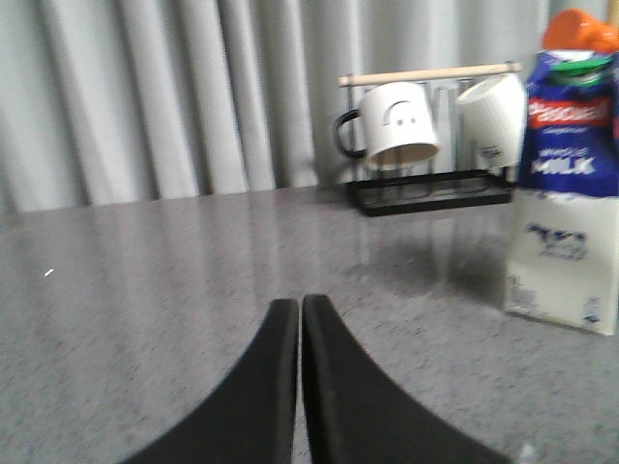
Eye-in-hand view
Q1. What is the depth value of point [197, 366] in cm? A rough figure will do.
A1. Around 34cm.

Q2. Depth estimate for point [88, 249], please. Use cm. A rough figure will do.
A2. Around 57cm.

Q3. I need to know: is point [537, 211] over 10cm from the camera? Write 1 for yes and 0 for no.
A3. 1

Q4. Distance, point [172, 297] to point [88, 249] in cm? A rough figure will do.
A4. Around 19cm.

